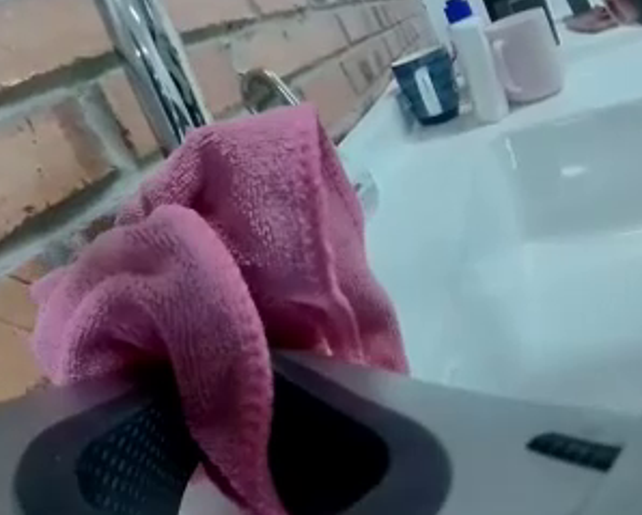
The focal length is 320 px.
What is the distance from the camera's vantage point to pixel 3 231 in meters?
0.09

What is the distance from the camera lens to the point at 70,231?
11.9cm

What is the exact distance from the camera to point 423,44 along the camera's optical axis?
84.5cm

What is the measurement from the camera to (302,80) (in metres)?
0.29

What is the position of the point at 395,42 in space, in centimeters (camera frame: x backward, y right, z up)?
(-58.9, 17.5, 42.3)

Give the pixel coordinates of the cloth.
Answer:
(235, 263)

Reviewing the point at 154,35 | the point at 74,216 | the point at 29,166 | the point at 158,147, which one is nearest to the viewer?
the point at 154,35

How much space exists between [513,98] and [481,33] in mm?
89

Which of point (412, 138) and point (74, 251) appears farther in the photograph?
point (412, 138)

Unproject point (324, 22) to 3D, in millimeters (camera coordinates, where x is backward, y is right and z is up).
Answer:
(-343, 20, 284)

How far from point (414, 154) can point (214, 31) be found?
0.26 metres

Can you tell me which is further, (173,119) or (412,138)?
(412,138)

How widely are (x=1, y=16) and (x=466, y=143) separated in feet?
1.35

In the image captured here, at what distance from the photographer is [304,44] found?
30.0cm

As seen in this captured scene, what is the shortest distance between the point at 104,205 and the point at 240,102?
13.3cm

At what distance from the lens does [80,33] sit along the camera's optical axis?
0.11m

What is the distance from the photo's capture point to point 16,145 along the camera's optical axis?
3.69 inches

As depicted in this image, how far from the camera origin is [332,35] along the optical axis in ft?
1.17
